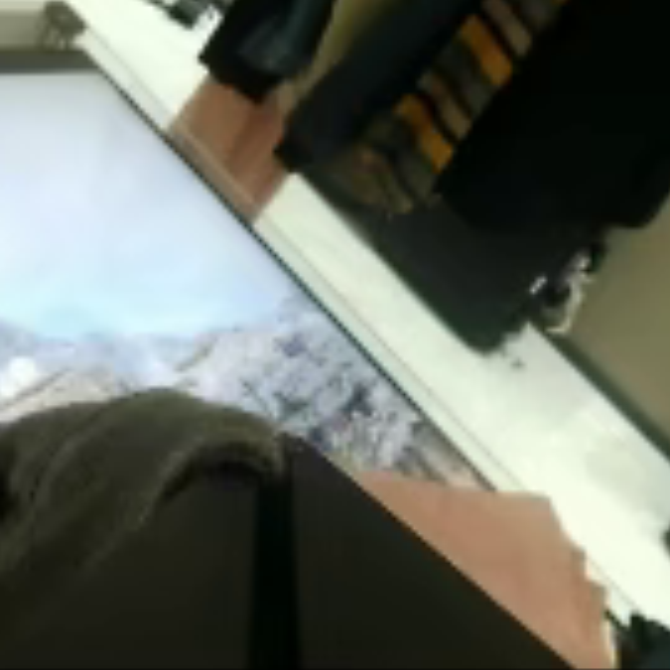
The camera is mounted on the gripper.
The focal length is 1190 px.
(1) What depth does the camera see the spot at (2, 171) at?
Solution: approx. 1.07 meters
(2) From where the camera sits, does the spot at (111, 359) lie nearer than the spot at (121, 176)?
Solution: yes
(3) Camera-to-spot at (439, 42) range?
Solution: approx. 1.31 meters
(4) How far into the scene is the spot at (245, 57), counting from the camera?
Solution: approx. 1.44 meters
